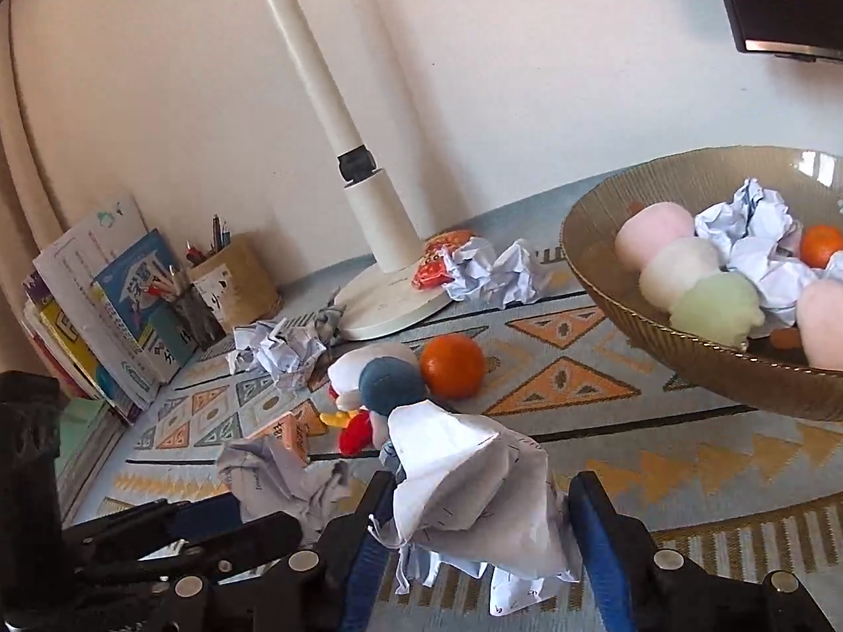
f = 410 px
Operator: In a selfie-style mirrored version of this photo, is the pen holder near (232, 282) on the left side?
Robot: no
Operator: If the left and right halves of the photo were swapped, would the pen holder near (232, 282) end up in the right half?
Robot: yes
